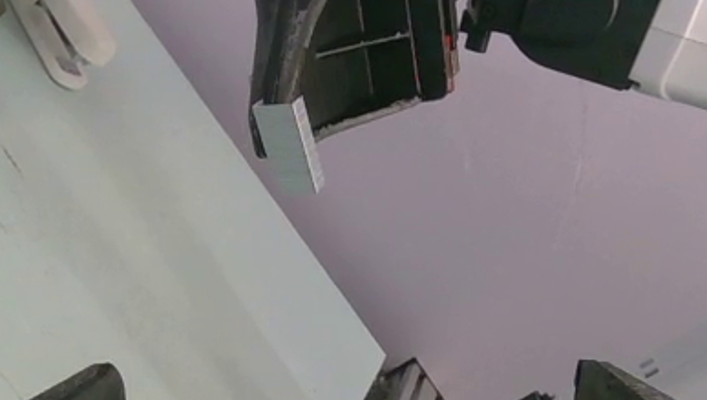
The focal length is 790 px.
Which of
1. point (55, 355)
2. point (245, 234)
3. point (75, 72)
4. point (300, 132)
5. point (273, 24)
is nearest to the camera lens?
point (300, 132)

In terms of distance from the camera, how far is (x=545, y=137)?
0.74 m

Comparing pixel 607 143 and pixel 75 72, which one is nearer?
pixel 75 72

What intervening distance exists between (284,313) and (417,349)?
22.8 centimetres

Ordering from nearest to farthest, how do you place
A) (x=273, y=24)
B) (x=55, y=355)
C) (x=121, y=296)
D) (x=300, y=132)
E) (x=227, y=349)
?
(x=300, y=132)
(x=273, y=24)
(x=55, y=355)
(x=121, y=296)
(x=227, y=349)

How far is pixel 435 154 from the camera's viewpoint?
759mm

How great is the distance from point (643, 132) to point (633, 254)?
0.11m

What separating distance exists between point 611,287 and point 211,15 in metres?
0.47

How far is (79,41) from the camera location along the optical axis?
1.732ft

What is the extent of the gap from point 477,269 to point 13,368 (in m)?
0.51

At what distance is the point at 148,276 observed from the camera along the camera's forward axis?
48.3 cm

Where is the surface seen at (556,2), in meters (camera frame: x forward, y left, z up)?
(0.340, -0.085, 0.082)

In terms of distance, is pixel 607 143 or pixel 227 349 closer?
pixel 227 349

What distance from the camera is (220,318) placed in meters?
0.53

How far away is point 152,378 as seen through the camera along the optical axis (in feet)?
1.39

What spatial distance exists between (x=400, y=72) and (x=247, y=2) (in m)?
0.53

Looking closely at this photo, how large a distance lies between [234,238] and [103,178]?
0.449ft

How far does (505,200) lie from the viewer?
753mm

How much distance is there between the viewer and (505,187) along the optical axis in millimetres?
750

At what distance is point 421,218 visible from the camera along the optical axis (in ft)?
2.53

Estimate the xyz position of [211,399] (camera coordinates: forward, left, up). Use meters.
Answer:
(0.458, 0.085, -0.119)

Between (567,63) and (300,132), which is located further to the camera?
(567,63)

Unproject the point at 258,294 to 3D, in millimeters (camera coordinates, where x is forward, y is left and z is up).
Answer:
(598, 73, -73)
